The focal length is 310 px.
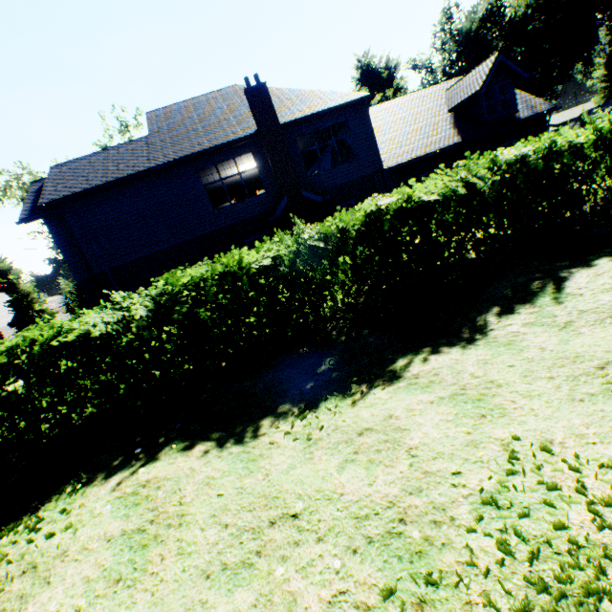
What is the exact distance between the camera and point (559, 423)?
9.75 feet

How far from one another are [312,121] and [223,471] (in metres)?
15.7

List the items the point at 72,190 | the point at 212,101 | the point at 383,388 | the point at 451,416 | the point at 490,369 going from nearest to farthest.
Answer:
the point at 451,416
the point at 490,369
the point at 383,388
the point at 72,190
the point at 212,101

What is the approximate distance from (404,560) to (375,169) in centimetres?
1661

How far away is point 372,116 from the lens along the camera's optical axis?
1936 cm

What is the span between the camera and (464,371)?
4.23 meters

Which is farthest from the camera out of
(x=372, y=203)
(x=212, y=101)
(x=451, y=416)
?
(x=212, y=101)

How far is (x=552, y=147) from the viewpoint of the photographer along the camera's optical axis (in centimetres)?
707

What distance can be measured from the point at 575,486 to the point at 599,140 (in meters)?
8.54

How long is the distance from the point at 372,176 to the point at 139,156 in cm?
1157

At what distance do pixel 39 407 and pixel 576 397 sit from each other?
878 cm

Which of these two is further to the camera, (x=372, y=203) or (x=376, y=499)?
(x=372, y=203)

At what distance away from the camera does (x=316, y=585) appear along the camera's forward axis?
239 centimetres

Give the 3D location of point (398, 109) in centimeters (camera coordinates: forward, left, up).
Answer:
(1938, -584, 1244)

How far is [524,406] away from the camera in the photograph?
3.31 m

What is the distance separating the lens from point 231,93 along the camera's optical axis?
17797mm

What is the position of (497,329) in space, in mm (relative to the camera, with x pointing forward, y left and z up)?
(4973, -3116, -381)

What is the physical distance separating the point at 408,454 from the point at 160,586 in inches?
103

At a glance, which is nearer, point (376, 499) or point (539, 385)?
point (376, 499)

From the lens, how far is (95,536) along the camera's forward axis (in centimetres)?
347

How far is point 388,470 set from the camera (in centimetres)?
312

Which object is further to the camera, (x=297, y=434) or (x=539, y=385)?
(x=297, y=434)

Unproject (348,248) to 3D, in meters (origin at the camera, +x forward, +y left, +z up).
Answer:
(6.38, -0.89, 1.21)
